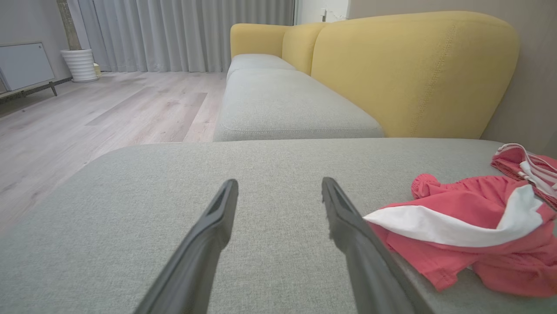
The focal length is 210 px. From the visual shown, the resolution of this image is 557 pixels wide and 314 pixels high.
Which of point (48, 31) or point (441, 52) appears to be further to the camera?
point (48, 31)

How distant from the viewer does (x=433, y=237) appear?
7.84 inches

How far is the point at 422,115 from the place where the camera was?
2.119 ft

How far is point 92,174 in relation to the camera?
35.3 cm

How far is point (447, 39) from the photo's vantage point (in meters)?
0.55

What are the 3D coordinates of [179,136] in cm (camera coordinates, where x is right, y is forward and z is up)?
(-63.5, 135.6, 19.5)

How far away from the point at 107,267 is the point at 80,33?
162.38 inches

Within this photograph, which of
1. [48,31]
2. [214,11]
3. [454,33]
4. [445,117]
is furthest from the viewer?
[214,11]

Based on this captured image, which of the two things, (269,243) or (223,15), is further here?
(223,15)

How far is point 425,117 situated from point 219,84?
256.4cm

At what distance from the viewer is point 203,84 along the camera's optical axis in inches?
104.83

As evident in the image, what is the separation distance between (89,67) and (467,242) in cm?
374.7

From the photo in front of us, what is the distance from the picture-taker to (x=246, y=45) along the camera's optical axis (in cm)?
260.9

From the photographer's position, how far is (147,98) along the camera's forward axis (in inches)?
80.33

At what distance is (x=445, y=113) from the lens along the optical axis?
62.9cm

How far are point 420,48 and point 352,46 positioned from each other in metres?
0.44

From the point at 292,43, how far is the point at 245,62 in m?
0.57

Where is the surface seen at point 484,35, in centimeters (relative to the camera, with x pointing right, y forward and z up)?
(55.1, 53.3, 35.3)

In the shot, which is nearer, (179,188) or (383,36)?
(179,188)

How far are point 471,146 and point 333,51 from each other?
933 millimetres

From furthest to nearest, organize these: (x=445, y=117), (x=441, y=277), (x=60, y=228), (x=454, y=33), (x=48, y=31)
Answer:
1. (x=48, y=31)
2. (x=445, y=117)
3. (x=454, y=33)
4. (x=60, y=228)
5. (x=441, y=277)

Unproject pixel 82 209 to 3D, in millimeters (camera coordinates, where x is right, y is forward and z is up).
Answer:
(-266, 277, -59)

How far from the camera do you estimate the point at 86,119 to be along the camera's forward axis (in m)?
1.53
